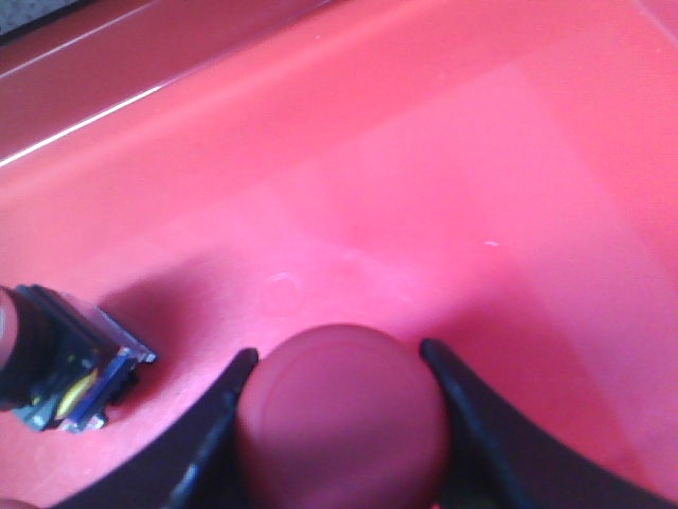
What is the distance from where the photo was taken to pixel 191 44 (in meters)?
0.207

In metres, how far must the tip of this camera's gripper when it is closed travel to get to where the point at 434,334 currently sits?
0.061

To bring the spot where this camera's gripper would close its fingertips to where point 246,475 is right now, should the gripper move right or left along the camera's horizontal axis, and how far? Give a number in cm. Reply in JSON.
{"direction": "left", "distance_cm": 1.7}

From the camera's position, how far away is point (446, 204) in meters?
0.186

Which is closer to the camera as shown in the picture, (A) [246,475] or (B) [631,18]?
(A) [246,475]

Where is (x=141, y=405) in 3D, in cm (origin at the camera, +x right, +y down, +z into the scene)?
(-6.5, 5.4, 17.5)

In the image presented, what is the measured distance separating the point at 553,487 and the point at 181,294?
14.9 centimetres

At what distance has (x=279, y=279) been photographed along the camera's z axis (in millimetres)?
184

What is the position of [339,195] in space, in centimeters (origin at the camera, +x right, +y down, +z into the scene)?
(0.1, -1.7, 19.2)

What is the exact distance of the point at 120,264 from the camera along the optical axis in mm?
194

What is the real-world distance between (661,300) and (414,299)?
3.01 inches

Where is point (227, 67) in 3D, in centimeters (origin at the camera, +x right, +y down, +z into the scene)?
(-4.5, -7.2, 21.6)

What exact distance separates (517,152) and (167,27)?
0.137 meters

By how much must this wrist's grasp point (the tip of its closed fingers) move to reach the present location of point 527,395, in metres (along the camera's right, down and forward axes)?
(0.055, 0.015, 0.044)

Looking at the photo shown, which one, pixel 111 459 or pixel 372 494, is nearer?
pixel 372 494

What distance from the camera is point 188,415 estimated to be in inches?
3.35

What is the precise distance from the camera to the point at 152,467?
7.1 centimetres

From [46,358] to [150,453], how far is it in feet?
0.256

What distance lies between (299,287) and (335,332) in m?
0.089

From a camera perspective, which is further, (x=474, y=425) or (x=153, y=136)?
(x=153, y=136)

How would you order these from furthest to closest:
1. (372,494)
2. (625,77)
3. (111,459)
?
(625,77)
(111,459)
(372,494)

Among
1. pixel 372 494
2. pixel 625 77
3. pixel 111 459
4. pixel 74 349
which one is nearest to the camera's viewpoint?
pixel 372 494

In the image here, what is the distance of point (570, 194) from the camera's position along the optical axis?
0.595 ft

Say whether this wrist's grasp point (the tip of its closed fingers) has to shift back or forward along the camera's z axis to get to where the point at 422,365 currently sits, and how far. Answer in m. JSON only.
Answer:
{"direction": "back", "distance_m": 0.025}

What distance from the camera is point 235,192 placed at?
19.8 centimetres

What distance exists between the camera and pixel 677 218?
17.4cm
